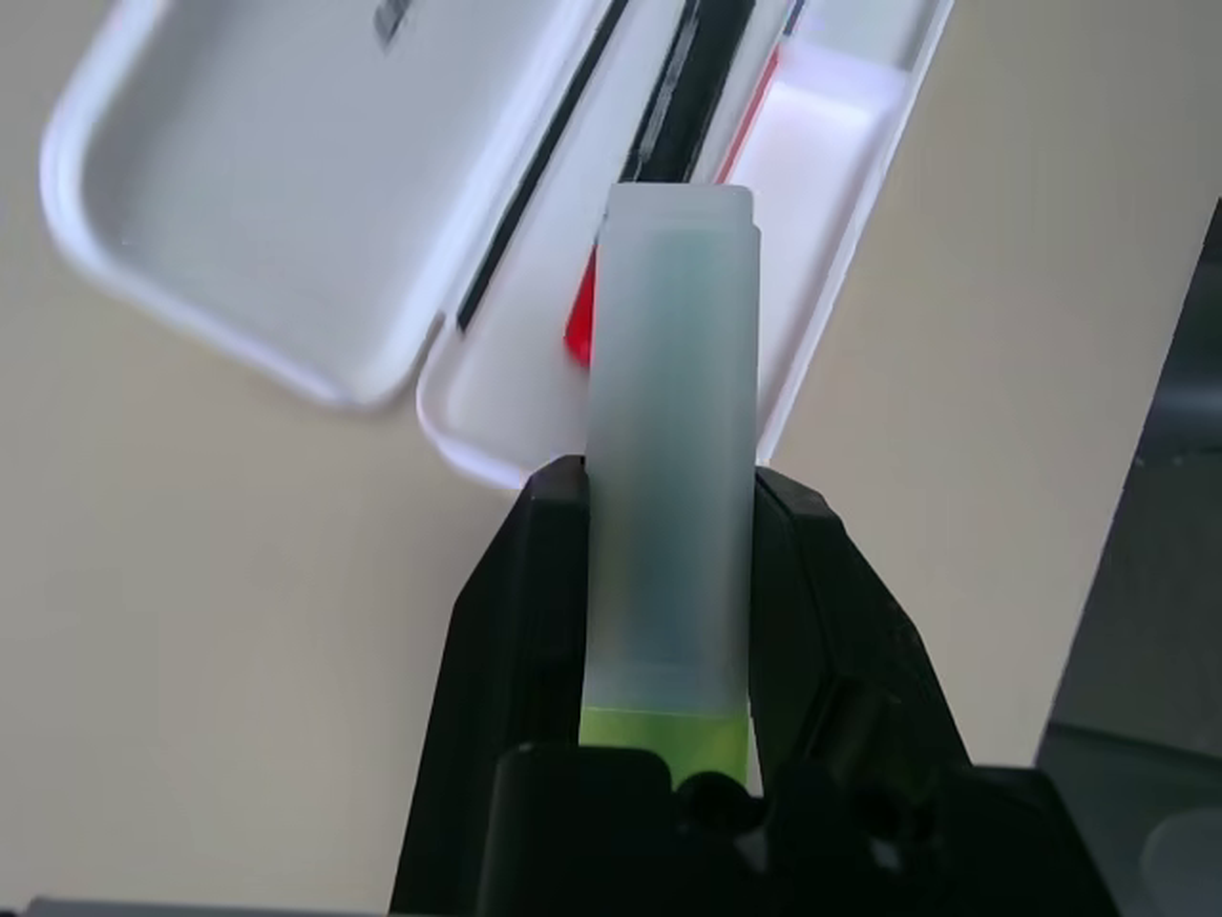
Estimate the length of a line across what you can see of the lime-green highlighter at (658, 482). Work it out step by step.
Actual size ~ 2.4 cm
Edge pixels: (588, 481), (752, 485)
Size in pixels = sqrt((752 - 588)**2 + (485 - 481)**2) = 164 px
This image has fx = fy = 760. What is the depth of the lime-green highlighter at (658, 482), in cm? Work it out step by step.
Distance from the camera = focal length * actual size / size in pixels = 760 * 2.4 / 164 = 11.1 cm
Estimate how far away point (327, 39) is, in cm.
15.3
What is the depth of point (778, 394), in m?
0.189
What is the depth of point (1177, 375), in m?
0.357
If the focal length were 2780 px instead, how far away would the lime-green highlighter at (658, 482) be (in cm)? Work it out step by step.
Distance from the camera = focal length * actual size / size in pixels = 2780 * 2.4 / 164 = 40.7 cm
